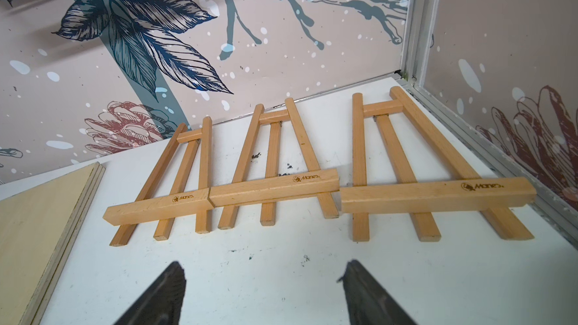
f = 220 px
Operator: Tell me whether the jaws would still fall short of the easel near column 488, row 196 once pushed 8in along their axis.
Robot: No
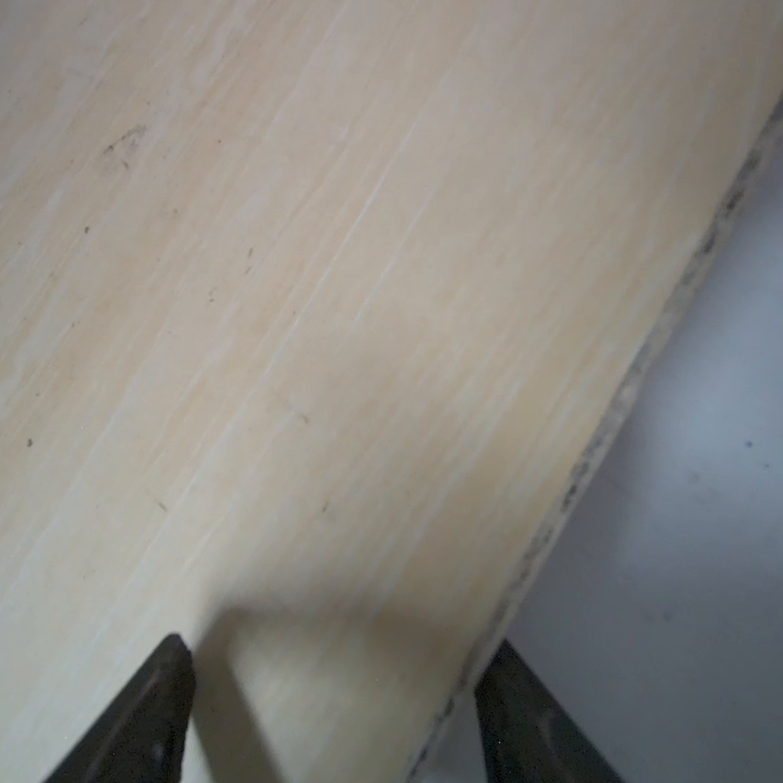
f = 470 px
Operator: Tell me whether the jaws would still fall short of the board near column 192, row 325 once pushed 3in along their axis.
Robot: No
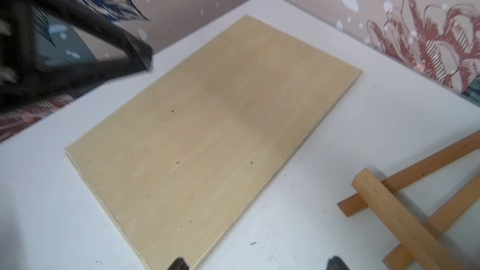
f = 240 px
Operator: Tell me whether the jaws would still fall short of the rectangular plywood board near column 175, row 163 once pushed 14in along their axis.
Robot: No
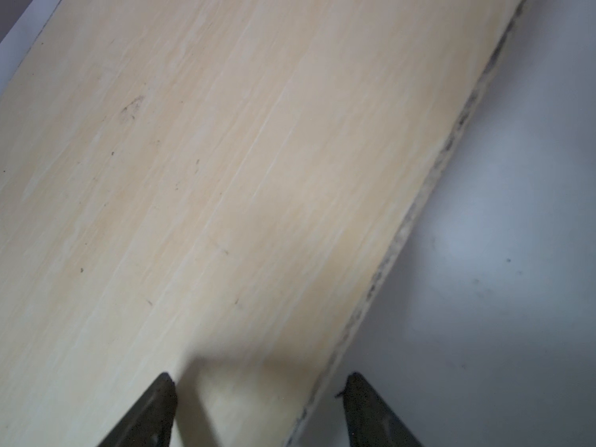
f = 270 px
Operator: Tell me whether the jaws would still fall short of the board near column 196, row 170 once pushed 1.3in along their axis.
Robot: Yes
